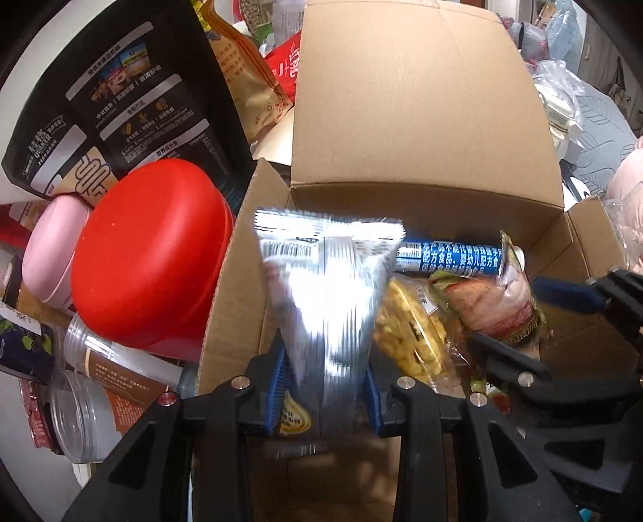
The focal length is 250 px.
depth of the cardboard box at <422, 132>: 142 millimeters
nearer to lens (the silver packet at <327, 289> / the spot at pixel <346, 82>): the silver packet at <327, 289>
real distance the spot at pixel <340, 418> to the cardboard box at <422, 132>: 175 millimeters
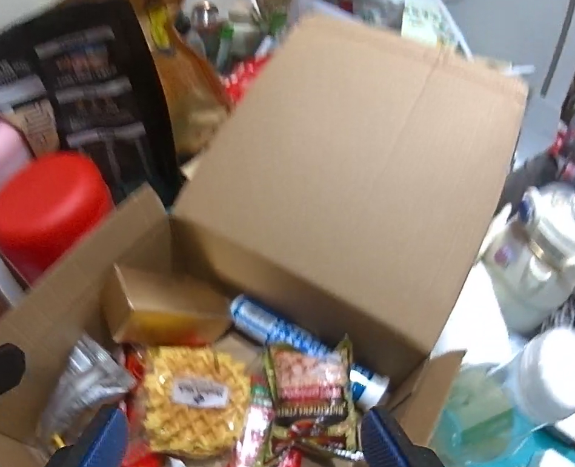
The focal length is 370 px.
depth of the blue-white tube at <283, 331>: 296 millimeters
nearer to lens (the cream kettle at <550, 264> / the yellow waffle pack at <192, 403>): the yellow waffle pack
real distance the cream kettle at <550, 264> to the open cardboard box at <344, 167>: 199 millimeters
